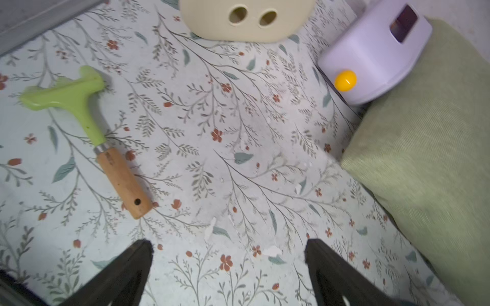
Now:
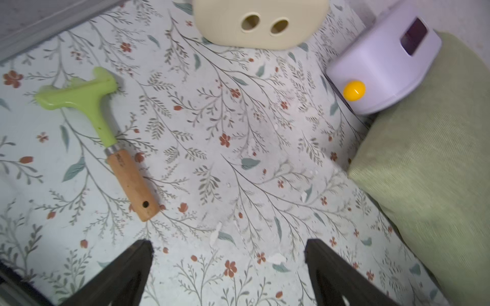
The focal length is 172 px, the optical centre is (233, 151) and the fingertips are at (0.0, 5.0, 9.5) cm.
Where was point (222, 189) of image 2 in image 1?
[215, 184]
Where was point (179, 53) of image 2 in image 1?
[167, 49]
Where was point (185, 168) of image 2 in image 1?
[178, 164]
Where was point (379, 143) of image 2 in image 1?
[371, 132]
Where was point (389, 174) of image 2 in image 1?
[380, 162]
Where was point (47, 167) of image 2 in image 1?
[36, 168]
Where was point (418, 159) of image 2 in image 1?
[409, 146]
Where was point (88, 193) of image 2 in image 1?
[79, 193]
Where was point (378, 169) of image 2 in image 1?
[369, 158]
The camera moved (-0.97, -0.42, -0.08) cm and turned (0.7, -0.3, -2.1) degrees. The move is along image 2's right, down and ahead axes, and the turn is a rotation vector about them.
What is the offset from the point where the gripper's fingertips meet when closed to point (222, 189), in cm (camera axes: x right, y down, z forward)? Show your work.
Match in image 1: (215, 184)
Lens distortion: small
Without the rotation = (215, 184) rotated by (-0.7, 0.3, 2.1) degrees = (215, 185)
Disparity in x = 215 - 222 = -7 px, too small to triangulate
Estimated depth ≈ 23.6 cm
Right of the camera ≈ -1.5 cm
Down from the camera ≈ 4.8 cm
From the fingertips = (right, down, depth) - fingertips = (-1.5, 4.8, 23.6) - (0.0, 5.0, 9.5) = (-1.5, -0.2, 14.1) cm
If I closed now, would that point be between the fingertips? no
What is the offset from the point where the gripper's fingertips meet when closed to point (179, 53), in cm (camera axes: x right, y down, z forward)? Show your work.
Match in image 1: (167, 49)
Lens distortion: small
Without the rotation = (167, 49) rotated by (-0.7, 0.3, 2.1) degrees = (172, 50)
Disparity in x = 172 - 179 = -7 px, too small to triangulate
Estimated depth ≈ 25.0 cm
Right of the camera ≈ -7.8 cm
Down from the camera ≈ -13.4 cm
From the fingertips = (right, down, depth) - fingertips = (-7.8, -13.4, 25.0) - (0.0, 5.0, 9.5) = (-7.8, -18.4, 15.5) cm
If I closed now, would that point be between the fingertips? no
